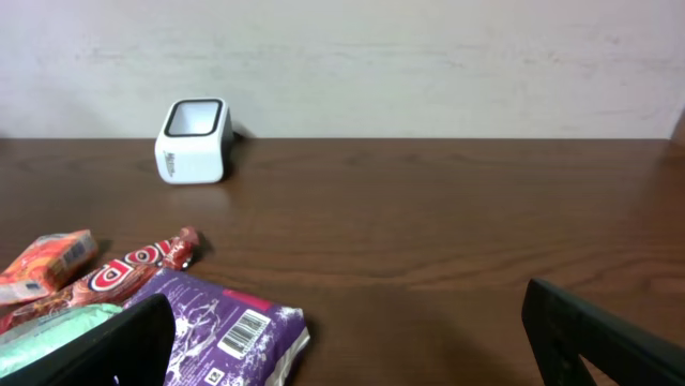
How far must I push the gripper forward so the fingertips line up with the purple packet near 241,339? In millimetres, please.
78 millimetres

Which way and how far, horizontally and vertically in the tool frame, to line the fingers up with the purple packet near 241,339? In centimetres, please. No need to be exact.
6 centimetres left, 9 centimetres down

